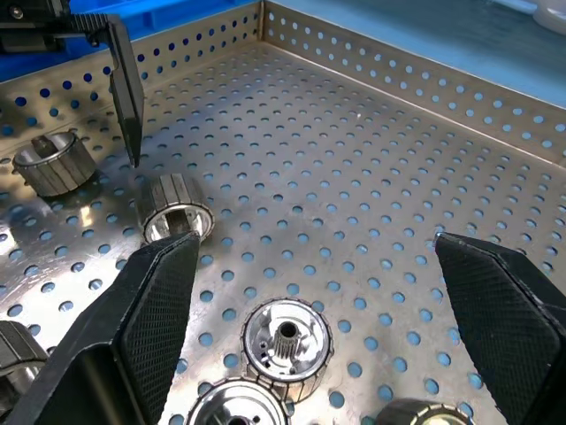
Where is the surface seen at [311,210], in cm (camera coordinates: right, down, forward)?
(2.0, -0.2, 21.3)

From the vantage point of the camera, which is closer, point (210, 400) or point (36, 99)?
point (210, 400)

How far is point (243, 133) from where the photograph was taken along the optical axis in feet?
0.848

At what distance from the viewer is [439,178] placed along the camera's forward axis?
9.45 inches

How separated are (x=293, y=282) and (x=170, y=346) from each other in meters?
0.109

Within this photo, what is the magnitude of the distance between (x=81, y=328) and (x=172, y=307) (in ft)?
0.069

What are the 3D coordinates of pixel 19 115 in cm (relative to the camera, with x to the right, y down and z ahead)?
(-16.9, -6.4, 22.2)

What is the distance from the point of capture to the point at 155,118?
0.263 m

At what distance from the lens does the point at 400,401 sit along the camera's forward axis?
0.144m

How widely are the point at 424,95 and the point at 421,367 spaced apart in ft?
0.739

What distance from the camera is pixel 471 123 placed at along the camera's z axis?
28.2cm

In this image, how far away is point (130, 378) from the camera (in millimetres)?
61

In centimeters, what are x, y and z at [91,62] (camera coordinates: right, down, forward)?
(-13.1, -10.6, 23.9)

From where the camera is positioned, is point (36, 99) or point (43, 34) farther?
point (36, 99)

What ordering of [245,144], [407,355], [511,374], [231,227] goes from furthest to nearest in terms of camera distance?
[245,144] → [231,227] → [407,355] → [511,374]

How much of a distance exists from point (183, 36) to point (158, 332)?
285 millimetres

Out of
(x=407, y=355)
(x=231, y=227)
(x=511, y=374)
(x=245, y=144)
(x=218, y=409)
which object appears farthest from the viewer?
(x=245, y=144)

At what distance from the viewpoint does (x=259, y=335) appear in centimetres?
14.0

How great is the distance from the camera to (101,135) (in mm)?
244

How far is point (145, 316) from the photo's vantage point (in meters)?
0.066

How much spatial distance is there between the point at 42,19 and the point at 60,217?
101 millimetres

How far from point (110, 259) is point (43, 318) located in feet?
0.128
